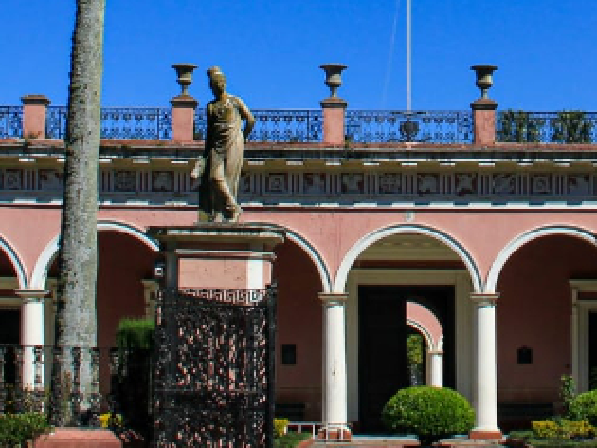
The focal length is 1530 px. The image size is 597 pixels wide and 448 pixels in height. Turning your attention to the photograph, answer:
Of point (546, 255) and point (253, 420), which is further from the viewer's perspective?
point (546, 255)

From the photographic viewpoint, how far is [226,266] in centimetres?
1201

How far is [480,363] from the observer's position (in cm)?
2454

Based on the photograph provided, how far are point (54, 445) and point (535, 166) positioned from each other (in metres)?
14.2

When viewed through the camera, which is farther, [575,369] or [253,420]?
[575,369]

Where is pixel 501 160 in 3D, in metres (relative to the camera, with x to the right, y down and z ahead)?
(3.23, -1.01, 24.13)

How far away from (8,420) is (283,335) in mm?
16087

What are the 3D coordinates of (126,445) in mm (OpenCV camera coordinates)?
(-1245, 1604, 11435)

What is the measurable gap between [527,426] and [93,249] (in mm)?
13654

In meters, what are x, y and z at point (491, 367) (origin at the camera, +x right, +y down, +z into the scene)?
(3.12, 2.30, 24.58)

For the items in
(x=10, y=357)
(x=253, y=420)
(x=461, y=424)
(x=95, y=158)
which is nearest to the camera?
(x=253, y=420)

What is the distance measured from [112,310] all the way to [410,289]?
17.0 ft

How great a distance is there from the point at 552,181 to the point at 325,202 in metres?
3.69

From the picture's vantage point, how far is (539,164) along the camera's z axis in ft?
79.4

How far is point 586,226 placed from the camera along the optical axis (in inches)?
959

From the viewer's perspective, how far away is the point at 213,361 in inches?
442

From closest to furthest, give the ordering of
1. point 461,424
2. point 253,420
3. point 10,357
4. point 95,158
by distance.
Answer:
point 253,420 → point 95,158 → point 461,424 → point 10,357

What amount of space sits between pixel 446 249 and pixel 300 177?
3.39m

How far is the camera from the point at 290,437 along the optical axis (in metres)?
22.9

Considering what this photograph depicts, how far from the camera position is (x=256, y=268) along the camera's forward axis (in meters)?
12.1

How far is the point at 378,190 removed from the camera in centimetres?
2456

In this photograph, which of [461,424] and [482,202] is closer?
[461,424]

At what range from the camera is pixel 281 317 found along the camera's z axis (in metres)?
27.0
